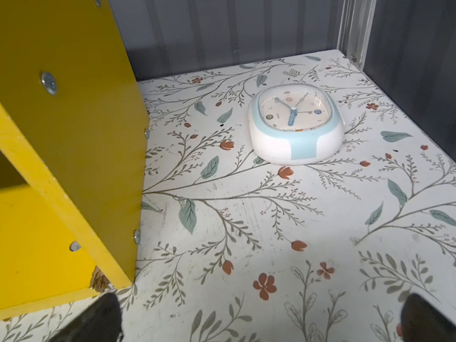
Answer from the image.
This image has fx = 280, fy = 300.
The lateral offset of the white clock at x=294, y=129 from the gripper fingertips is 4 cm to the right.
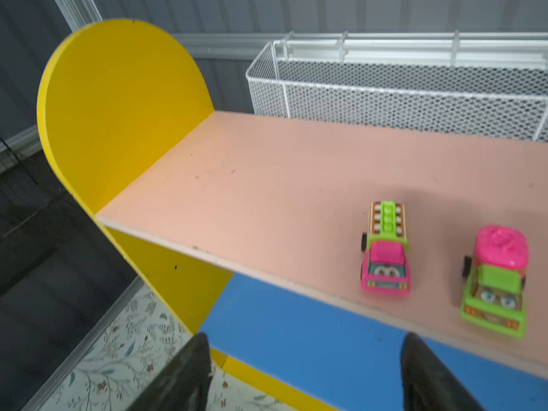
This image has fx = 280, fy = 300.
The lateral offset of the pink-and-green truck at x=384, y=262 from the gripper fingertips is 5 cm to the right.
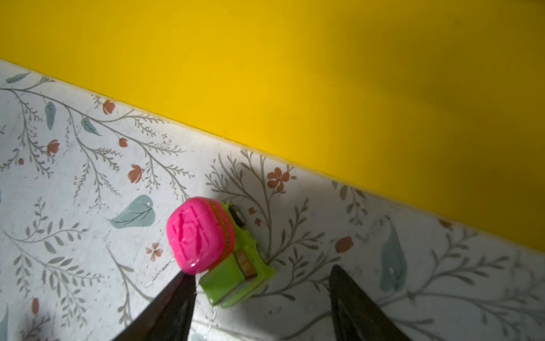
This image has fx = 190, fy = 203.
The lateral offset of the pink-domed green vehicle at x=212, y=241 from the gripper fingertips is 2 cm to the left.
